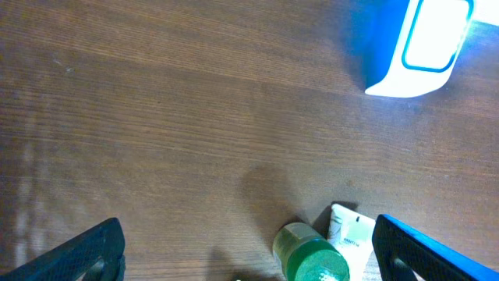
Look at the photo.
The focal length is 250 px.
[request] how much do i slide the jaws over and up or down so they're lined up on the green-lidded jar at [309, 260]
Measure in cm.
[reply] right 6.4, down 16.2
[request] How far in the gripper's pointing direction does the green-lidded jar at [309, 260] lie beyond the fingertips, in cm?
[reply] 11.6
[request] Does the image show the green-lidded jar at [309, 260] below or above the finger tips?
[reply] below
